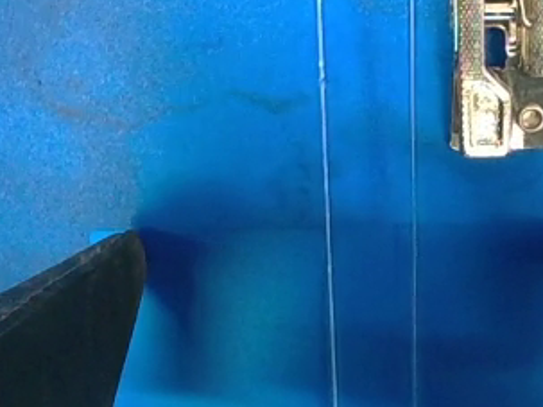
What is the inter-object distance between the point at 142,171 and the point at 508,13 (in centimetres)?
8.0

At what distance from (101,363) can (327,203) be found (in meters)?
0.052

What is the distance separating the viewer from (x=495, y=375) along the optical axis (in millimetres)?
152

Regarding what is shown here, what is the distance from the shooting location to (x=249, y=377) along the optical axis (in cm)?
16.1

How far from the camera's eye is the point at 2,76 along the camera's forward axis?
5.84 inches

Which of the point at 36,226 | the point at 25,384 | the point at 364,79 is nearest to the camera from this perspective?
the point at 25,384

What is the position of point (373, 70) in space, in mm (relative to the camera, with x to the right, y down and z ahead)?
(20, -26, 136)

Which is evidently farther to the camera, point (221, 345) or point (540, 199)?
point (221, 345)

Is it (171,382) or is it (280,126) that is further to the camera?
(171,382)

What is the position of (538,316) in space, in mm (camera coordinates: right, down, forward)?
(57, 24, 146)

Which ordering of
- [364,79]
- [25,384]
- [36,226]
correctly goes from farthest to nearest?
[36,226], [364,79], [25,384]

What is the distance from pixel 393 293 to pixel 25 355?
74mm

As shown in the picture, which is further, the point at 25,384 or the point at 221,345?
the point at 221,345

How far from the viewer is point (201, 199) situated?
0.492ft

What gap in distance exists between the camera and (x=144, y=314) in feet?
0.526

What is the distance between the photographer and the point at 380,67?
5.33 inches

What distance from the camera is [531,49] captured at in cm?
12.5

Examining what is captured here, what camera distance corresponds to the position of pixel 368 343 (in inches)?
6.07

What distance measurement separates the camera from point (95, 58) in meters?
0.144

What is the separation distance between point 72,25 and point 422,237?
0.082 m

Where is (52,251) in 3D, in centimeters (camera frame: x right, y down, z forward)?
(-4.6, 1.0, 15.9)

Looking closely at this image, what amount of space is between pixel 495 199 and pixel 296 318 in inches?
1.96

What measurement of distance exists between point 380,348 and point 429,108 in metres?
0.054
